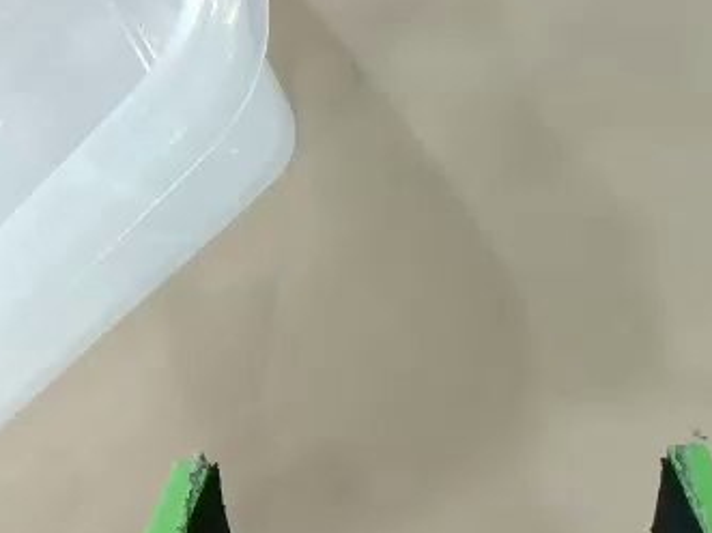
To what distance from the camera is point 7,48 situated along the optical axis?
0.287 metres

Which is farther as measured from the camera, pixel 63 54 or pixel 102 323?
pixel 63 54

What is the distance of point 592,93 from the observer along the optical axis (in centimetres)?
24.1

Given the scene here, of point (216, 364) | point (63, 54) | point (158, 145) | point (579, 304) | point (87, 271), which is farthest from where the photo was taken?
point (63, 54)

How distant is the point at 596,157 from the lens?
23.9 cm

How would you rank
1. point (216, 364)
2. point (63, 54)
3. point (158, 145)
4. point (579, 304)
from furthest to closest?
1. point (63, 54)
2. point (216, 364)
3. point (579, 304)
4. point (158, 145)

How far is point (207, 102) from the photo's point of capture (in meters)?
0.154

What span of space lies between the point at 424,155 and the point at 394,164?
0.010 meters

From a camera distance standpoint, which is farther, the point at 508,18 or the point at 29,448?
the point at 29,448

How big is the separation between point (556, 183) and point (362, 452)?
0.106 meters

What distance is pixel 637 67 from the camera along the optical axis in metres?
0.239

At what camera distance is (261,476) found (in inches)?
9.92

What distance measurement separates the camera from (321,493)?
0.810 feet

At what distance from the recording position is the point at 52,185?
0.147m

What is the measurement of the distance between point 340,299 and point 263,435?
5.2cm

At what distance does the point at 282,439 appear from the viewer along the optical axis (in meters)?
0.252

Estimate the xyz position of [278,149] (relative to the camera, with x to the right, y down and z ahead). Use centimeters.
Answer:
(-2.4, -3.6, 23.9)

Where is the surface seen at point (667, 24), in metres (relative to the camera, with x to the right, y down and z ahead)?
(0.103, -0.082, 0.238)

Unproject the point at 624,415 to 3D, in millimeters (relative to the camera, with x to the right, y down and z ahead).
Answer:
(83, 47, 228)

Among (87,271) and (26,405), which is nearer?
(87,271)

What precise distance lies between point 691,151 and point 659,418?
8.6cm

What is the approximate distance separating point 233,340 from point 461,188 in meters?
0.091

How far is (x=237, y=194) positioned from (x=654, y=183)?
5.18 inches
